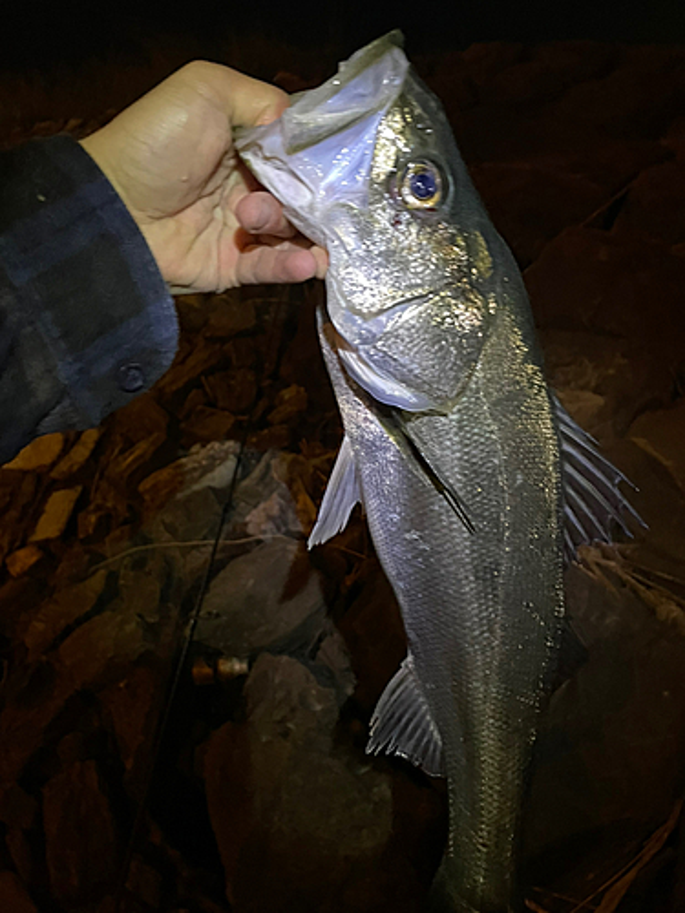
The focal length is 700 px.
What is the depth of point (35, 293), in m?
0.550
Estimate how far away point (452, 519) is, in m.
0.556
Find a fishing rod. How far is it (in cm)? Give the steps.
Position in the image: (192, 623)
Opposite edges: (115, 908), (280, 300)
Apparent size = sqrt((280 - 115)^2 + (908 - 300)^2) = 630 px
Physical size ≈ 75.0 cm
Distance from the camera = focal length * physical size / apparent size = 700 * 75.0 / 630 = 83.3 cm
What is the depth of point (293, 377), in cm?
106.2
